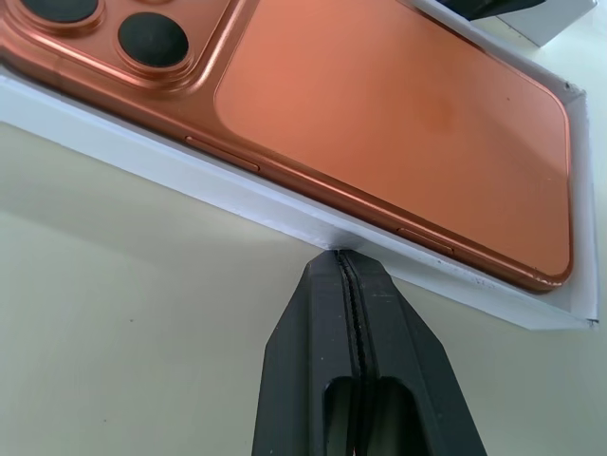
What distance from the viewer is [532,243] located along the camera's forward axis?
9.9cm

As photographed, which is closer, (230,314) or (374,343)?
(374,343)

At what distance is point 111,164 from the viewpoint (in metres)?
0.091

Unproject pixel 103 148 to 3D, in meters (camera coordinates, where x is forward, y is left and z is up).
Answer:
(0.084, 0.045, 0.018)

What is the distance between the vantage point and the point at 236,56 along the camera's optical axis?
0.087m

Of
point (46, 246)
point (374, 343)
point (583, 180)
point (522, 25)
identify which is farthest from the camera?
point (522, 25)

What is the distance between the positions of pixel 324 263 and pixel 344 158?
0.025m

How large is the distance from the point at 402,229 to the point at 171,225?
2.20 inches

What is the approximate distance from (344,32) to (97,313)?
95 mm

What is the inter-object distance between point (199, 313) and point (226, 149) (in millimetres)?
39

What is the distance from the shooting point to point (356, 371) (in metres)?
0.057

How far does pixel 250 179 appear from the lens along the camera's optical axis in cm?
8.1

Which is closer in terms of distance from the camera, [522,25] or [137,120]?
[137,120]

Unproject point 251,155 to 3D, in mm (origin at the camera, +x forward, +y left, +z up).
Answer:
(79, 11, 16)

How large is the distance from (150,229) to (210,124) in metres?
0.031

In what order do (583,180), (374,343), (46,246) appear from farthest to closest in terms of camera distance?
(583,180)
(46,246)
(374,343)

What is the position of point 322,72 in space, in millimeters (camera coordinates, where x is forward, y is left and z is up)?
(95, -5, 40)

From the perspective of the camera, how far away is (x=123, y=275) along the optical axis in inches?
3.40

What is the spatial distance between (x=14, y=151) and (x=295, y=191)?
6.6cm

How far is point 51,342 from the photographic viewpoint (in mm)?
78

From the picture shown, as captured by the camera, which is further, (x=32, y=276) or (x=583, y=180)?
(x=583, y=180)

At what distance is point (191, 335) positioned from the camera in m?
0.087

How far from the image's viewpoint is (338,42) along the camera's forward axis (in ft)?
0.332
